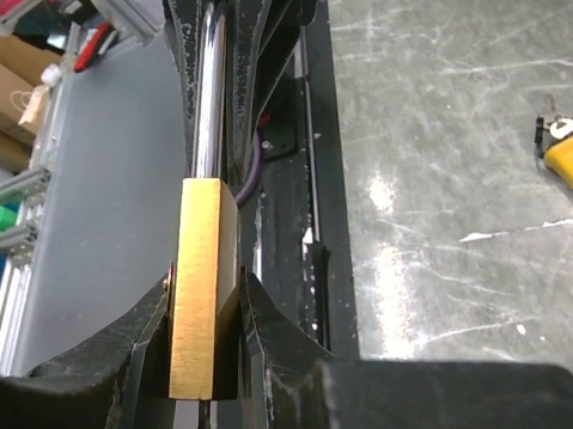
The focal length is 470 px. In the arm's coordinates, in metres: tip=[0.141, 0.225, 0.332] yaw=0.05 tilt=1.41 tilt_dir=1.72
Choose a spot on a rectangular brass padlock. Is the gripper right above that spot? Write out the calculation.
Rectangular brass padlock: pixel (200, 238)
Where the gripper would land: (431, 407)
Gap right in the image ≈ 0.026 m (measured parallel to the ground, though from here the point appears left of the landing spot)
Gap up in the image ≈ -0.009 m (measured parallel to the ground, though from here the point appears above the landing spot)
Image right, in the arm's axes = (cos(yaw), sin(yaw)) = (cos(0.05), sin(0.05)) = (0.999, 0.050)
Image up, in the arm's axes = (-sin(yaw), cos(yaw)) = (-0.050, 0.999)
Move = gap right × image right + gap up × image up = 0.026 × (0.999, 0.050) + (-0.009) × (-0.050, 0.999) = (0.026, -0.008) m
New position = tip + move = (0.141, 0.225) + (0.026, -0.008) = (0.167, 0.217) m
Distance to move = √(0.026² + (-0.008)²) = 0.027 m
Lined up (within 0.02 m)? 0.027 ≥ 0.02, so no
